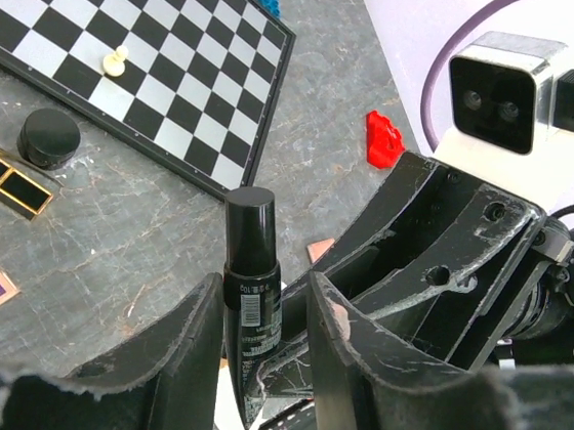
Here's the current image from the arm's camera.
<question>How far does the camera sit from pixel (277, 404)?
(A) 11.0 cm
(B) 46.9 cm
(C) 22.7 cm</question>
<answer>B</answer>
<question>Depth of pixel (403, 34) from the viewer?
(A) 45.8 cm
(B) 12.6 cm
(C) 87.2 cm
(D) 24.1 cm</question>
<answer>C</answer>
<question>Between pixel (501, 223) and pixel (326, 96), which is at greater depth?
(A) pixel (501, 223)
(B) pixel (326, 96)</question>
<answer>B</answer>
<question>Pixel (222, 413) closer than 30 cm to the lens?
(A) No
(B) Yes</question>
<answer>A</answer>
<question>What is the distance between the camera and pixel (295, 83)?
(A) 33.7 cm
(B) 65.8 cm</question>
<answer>B</answer>
